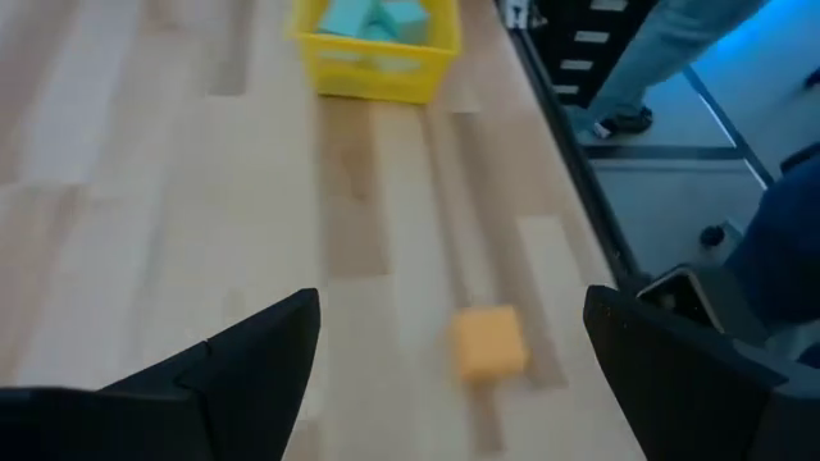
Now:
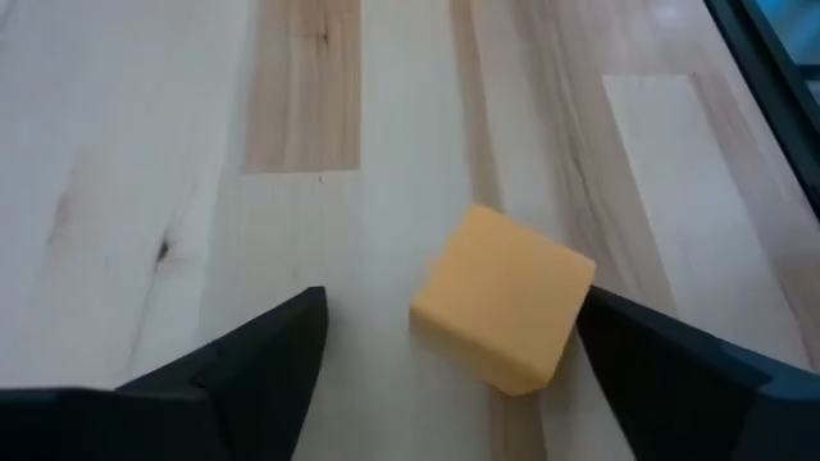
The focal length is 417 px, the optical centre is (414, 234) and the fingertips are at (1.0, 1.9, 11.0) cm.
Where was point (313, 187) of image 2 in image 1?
[369, 287]
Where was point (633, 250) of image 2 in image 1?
[532, 315]
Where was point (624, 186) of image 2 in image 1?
[527, 281]
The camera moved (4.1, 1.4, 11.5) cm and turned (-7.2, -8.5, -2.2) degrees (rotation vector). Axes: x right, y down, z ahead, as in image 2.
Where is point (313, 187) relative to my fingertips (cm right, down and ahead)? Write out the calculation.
In image 1: (369, 287)
Lens distortion: small
With the camera's turn undone = (369, 287) rotated by (7.2, 8.5, 2.2) degrees = (430, 234)
Parallax in x = 430 − 313 = 117 px
Pixels from centre = 430 − 414 = 16 px
Depth = (focal length × move right − pixels from centre × move ahead) / parallax = (417 × 4.1 − 16 × 11.5) / 117 = (1709.7 − 184) / 117 = 1525.7 / 117 = 13.0 cm
Right of the camera = (x − centre x) × depth / focal length = (313 − 414) × 13.0 / 417 = -3.1 cm
Down from the camera = (y − centre y) × depth / focal length = (187 − 234) × 13.0 / 417 = -1.5 cm
From the fingertips = (right, down, depth) − fingertips = (-3.1, -1.5, 13.0) − (1.0, 1.9, 11.0) = (-4.1, -3.4, 2.0) cm
Between the fingers? no
